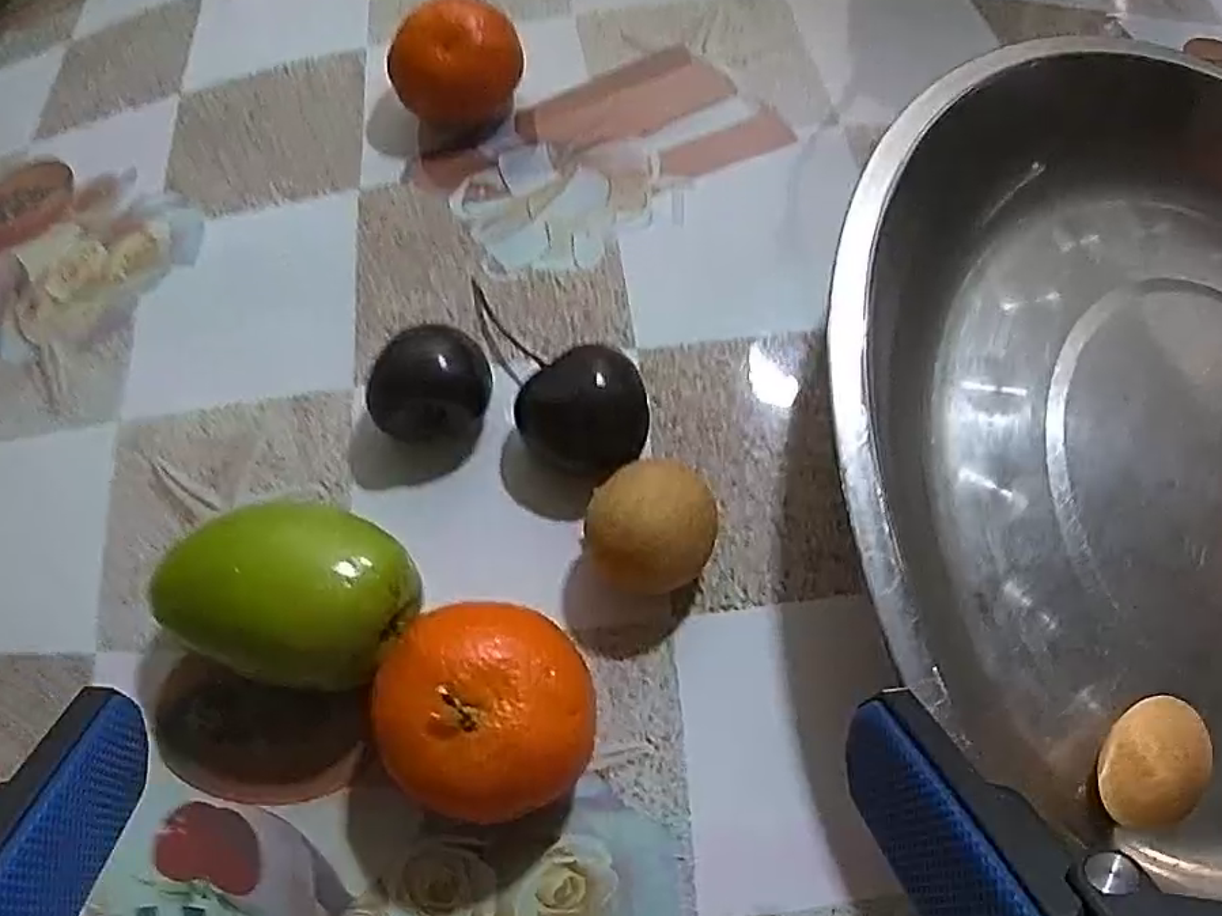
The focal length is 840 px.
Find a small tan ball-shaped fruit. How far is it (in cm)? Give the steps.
Pixel: (649, 519)
Edge pixels: (639, 593), (661, 460)
Size in pixels = √((661 − 639)² + (593 − 460)²) = 135 px
Physical size ≈ 2.5 cm
Distance = focal length × physical size / size in pixels = 840 × 2.5 / 135 = 15.6 cm
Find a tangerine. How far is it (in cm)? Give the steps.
Pixel: (483, 691)
Edge pixels: (371, 713), (594, 713)
Size in pixels = 594 − 371 = 223 px
Physical size ≈ 3.8 cm
Distance = focal length × physical size / size in pixels = 840 × 3.8 / 223 = 14.3 cm
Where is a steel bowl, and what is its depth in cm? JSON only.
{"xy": [1118, 299], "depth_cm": 16.8}
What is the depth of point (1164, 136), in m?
0.168
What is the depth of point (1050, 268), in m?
0.174
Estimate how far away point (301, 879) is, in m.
0.153
